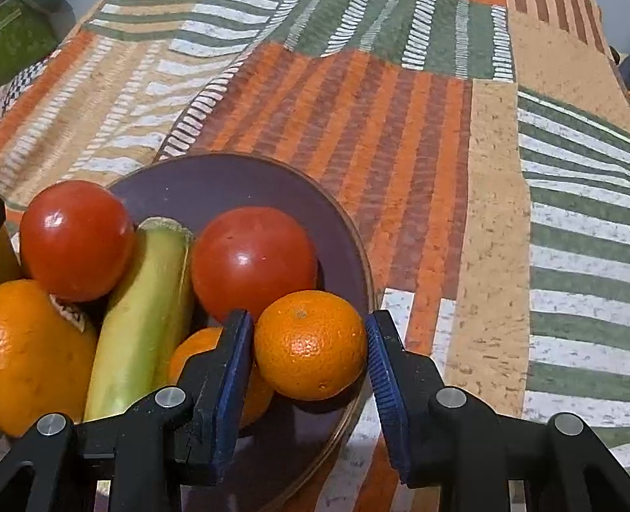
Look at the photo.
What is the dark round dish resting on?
It is resting on a patterned, striped cloth.
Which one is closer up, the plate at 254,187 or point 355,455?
point 355,455
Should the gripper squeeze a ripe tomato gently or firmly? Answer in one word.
Gently
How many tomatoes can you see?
Two tomatoes
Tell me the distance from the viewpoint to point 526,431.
7.0 centimeters
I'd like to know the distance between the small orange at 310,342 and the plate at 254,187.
10.4 centimeters
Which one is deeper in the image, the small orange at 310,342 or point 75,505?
the small orange at 310,342
